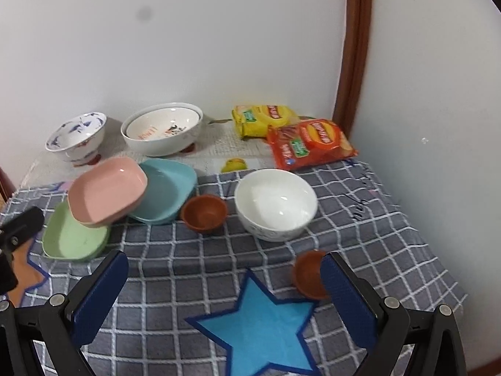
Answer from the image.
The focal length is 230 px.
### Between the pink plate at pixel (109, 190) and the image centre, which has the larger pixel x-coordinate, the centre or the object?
The centre

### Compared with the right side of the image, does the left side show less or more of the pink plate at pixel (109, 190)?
More

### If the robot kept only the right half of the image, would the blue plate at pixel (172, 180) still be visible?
No

